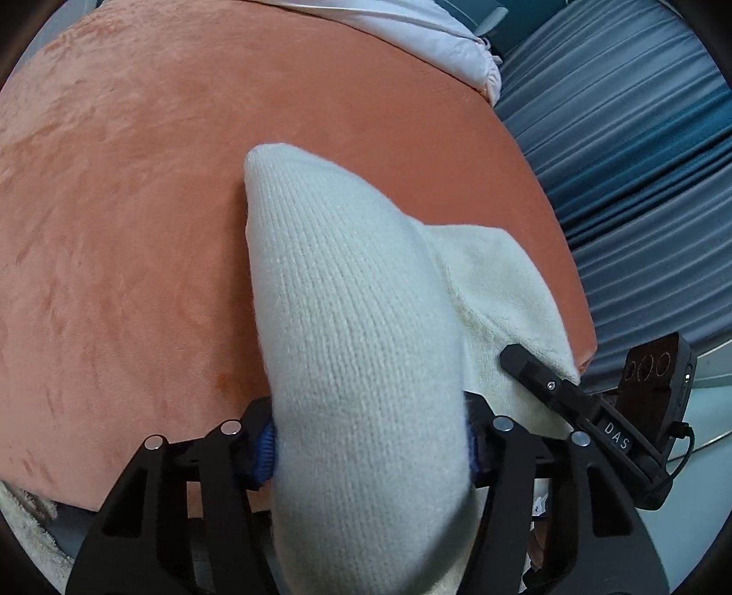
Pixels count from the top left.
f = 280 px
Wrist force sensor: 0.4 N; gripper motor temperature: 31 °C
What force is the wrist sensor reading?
The wrist force sensor reads 0.4 N.
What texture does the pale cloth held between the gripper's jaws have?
Ribbed knit
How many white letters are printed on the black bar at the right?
Three letters
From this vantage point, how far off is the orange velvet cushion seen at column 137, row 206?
153 mm
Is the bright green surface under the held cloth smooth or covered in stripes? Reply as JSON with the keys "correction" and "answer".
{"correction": "The surface is orange, not bright green.", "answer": "It has no stripes and looks soft and smooth."}
